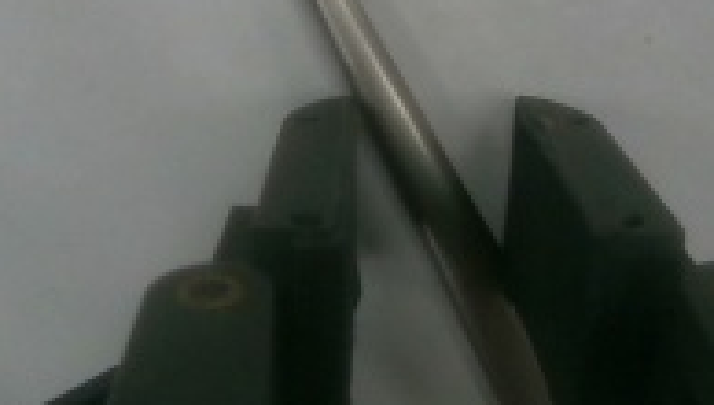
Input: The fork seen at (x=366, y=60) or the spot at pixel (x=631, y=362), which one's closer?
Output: Pretty sure it's the spot at pixel (x=631, y=362).
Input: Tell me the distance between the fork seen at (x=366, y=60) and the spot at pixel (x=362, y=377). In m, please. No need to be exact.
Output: roughly 0.05 metres
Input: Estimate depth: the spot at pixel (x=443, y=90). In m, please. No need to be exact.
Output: It's roughly 0.11 metres from the lens.
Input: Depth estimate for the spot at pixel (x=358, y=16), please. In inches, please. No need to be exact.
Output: Looks like 4 inches.
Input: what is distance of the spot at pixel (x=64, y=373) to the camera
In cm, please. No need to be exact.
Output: It's 12 centimetres away.
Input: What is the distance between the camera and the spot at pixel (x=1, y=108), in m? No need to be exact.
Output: 0.11 metres or so.
